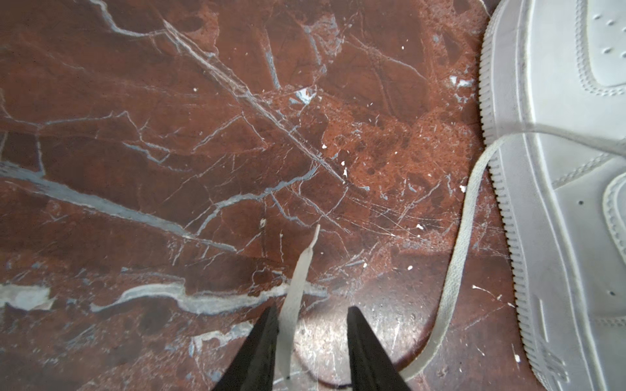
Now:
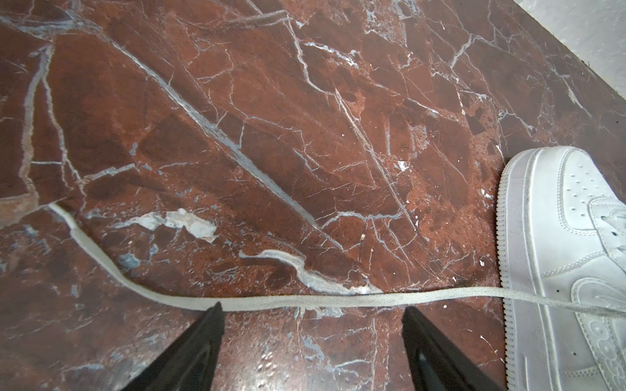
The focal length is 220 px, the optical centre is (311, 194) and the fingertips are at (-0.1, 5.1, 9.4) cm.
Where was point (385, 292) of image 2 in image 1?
[313, 281]
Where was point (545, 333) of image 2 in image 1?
[565, 267]
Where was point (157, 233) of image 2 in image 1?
out of view
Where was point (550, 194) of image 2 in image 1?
[564, 40]
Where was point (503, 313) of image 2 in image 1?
[507, 245]
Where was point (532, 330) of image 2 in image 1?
[547, 263]
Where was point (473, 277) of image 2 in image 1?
[452, 213]
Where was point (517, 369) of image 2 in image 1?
[532, 315]
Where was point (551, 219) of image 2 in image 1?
[567, 84]
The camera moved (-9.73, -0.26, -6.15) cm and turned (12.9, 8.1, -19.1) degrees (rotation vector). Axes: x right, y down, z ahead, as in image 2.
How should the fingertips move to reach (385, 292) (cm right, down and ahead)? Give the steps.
Same point in image 1: (313, 281)
Lens distortion: small
Corrected for the turn = (313, 281) rotated by (-12.9, -8.1, 19.1) degrees = (238, 336)
Parallax in x = 238 − 385 = -147 px
Pixels from centre = 238 − 311 = -73 px
Depth = (focal length × move right − pixels from centre × move ahead) ÷ parallax = (220 × (-9.73) − (-73) × (-6.15)) ÷ (-147) = (-2140.6 − 448.95) ÷ (-147) = -2589.55 ÷ (-147) = 17.6 cm
Right of the camera ≈ 5.9 cm
Down from the camera ≈ 7.3 cm
Offset = (right, down, depth) − fingertips = (5.9, 7.3, 17.6) − (-0.1, 5.1, 9.4) = (6.0, 2.2, 8.2) cm
Would closing now pinch that exact spot? no
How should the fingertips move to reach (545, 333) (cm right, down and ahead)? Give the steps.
Same point in image 1: (565, 267)
Lens distortion: small
Corrected for the turn = (565, 267) rotated by (-12.9, -8.1, 19.1) degrees = (488, 390)
Parallax in x = 488 − 545 = -57 px
Pixels from centre = 488 − 311 = 177 px
Depth = (focal length × move right − pixels from centre × move ahead) ÷ parallax = (220 × (-9.73) − 177 × (-6.15)) ÷ (-57) = (-2140.6 − (-1088.55)) ÷ (-57) = -1052.05 ÷ (-57) = 18.5 cm
Right of the camera ≈ 19.7 cm
Down from the camera ≈ 11.0 cm
Offset = (right, down, depth) − fingertips = (19.7, 11.0, 18.5) − (-0.1, 5.1, 9.4) = (19.8, 5.9, 9.1) cm
Would closing now pinch that exact spot? no
